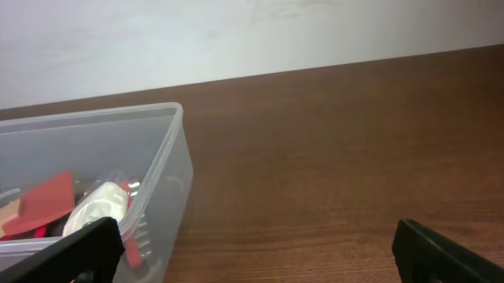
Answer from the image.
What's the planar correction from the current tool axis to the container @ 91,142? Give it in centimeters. left: 20.9 centimeters, down: 9.7 centimeters
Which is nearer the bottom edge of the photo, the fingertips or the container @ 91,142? the fingertips
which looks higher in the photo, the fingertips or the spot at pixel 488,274 the fingertips
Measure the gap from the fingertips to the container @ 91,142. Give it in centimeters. 33.9 centimeters
